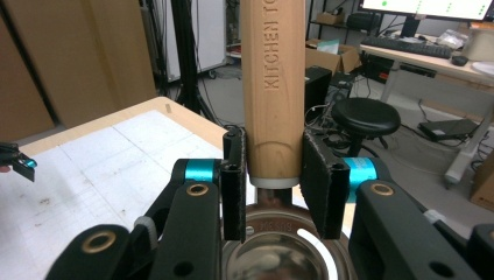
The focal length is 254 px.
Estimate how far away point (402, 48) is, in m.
1.401
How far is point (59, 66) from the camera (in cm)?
158.6
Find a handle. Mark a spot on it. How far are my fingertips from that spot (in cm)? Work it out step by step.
Where the fingertips would meet: at (266, 154), depth ≈ 11.2 cm
Handle: at (274, 88), depth ≈ 9.6 cm
Ahead = object depth - fingertip depth = 9.6 - 11.2 = -1.6 cm
Right of the fingertips ≈ 0.2 cm
Down from the fingertips ≈ -2.6 cm
Total distance = √(ahead² + right² + down²) = √((-1.6)² + 0.2² + (-2.6)²) = 3.1 cm
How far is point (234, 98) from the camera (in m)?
2.281
